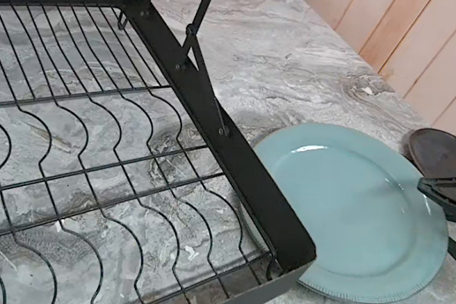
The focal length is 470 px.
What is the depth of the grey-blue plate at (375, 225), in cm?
55.2
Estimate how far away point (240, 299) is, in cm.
34.8
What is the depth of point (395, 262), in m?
0.505
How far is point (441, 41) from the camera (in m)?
0.814
